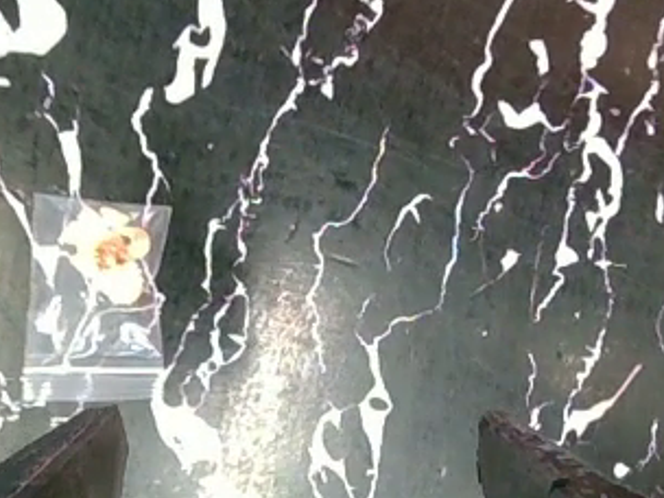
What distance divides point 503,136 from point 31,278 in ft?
0.52

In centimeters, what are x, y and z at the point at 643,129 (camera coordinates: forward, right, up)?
(30.0, 10.7, 4.1)

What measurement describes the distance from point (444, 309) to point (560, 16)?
0.10 meters

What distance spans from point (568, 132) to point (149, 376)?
0.16m

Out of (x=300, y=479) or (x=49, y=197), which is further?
(x=300, y=479)

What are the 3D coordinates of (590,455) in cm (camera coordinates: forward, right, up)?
(30.4, 9.3, -7.4)

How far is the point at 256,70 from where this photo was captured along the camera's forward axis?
26.7 centimetres

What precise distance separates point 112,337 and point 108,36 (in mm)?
90

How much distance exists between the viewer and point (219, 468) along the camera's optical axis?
0.890 feet

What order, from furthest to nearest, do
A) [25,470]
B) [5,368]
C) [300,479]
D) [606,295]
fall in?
[606,295] > [300,479] > [5,368] > [25,470]

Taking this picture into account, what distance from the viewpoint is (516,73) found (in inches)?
11.32

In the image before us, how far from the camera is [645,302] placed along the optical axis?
30.5cm

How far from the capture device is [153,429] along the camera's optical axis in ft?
0.87

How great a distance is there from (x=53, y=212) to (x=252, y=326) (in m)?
0.07

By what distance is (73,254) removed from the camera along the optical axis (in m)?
0.26

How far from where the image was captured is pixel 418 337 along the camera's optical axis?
28.5cm

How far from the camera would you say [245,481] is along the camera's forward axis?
27.4 cm

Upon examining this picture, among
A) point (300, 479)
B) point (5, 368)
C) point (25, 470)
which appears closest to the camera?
point (25, 470)

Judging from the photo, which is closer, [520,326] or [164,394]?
[164,394]

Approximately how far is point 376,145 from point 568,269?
81 mm

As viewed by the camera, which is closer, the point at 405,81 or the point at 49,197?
the point at 49,197

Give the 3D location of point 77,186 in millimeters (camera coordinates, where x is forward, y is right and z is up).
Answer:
(256, -77, 19)

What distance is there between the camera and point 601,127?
0.30m
